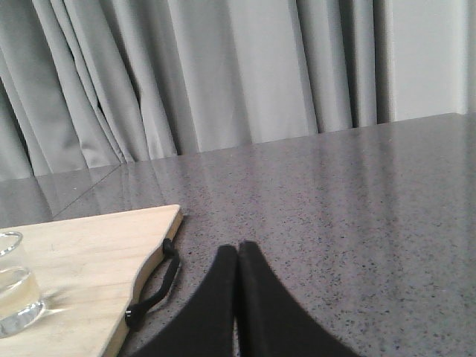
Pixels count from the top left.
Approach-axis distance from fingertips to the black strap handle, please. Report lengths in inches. 4.6
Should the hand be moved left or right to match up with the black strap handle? left
